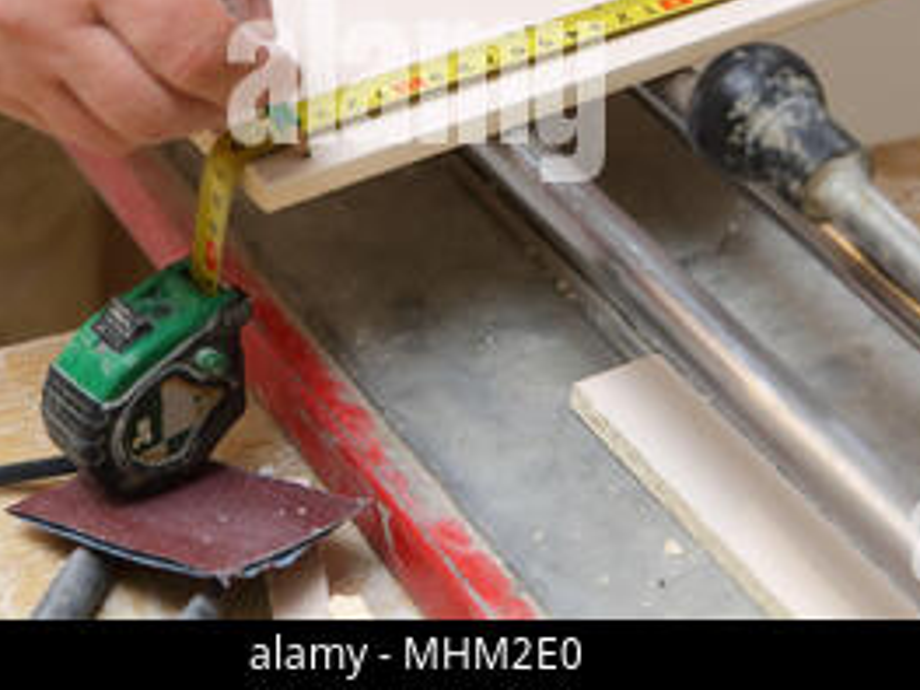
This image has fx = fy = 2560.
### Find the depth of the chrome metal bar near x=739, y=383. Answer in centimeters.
Roughly 86.9 cm.

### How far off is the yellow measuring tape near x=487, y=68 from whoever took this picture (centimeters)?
The depth is 92.0 cm.

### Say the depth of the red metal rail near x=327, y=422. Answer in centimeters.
The red metal rail near x=327, y=422 sits about 90.2 cm away.

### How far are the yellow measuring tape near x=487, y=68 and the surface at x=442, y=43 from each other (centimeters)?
I'd say 2.2 cm.

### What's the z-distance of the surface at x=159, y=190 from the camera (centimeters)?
It's about 99.8 cm away.

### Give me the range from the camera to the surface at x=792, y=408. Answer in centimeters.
It's roughly 85.5 cm from the lens.

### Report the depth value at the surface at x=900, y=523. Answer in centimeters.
82.2 cm or so.

